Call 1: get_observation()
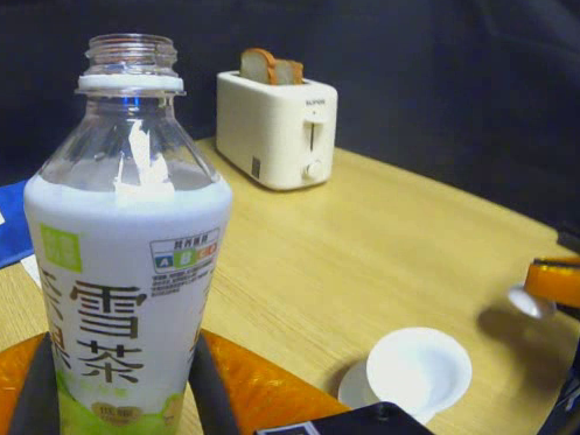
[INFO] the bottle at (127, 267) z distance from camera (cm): 8.0
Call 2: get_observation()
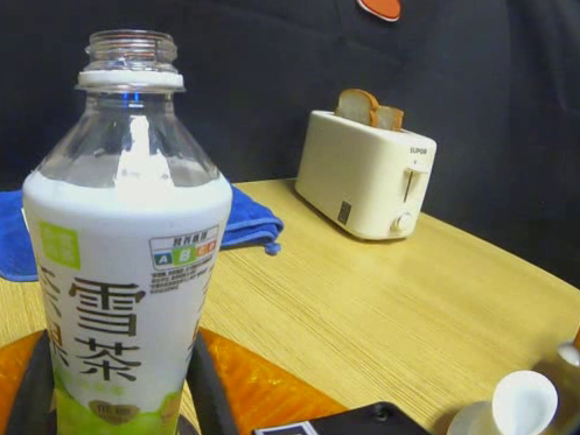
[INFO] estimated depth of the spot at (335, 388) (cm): 25.4
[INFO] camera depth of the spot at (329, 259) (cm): 44.3
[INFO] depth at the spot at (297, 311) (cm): 33.2
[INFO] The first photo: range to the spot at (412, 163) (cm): 77.2
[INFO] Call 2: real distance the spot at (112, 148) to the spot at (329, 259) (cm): 38.1
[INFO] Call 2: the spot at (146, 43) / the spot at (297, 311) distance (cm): 29.3
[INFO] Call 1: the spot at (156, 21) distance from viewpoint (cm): 49.3
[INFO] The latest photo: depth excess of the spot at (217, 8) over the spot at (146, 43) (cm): 33.2
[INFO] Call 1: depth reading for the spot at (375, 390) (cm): 23.0
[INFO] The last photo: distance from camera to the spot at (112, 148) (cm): 8.1
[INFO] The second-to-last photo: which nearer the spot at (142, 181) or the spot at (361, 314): spot at (142, 181)
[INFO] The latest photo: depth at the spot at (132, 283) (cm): 8.3
